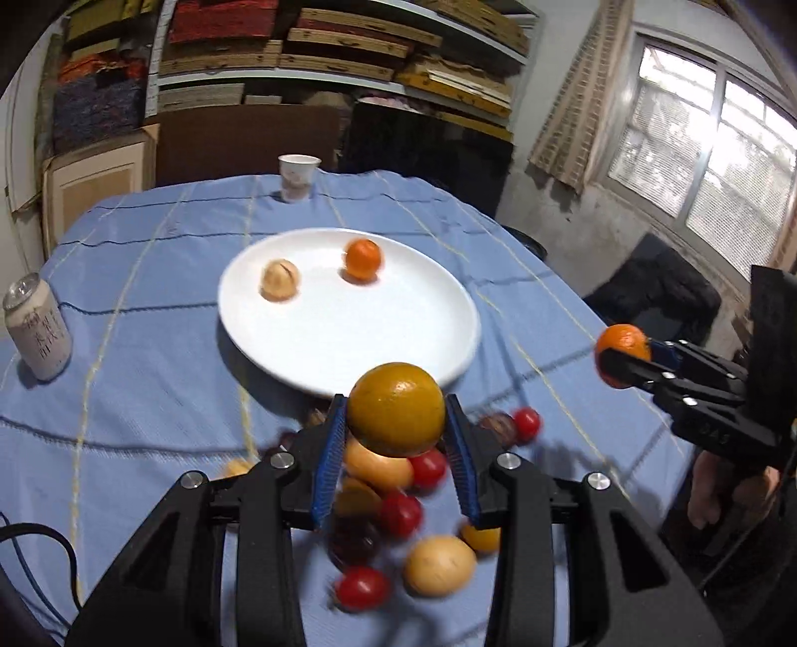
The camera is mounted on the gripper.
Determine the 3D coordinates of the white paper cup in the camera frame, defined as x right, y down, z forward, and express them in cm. [-17.0, -28.1, 47.2]
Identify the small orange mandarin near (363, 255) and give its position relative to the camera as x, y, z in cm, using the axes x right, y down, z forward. [-3.3, -8.1, 33.3]
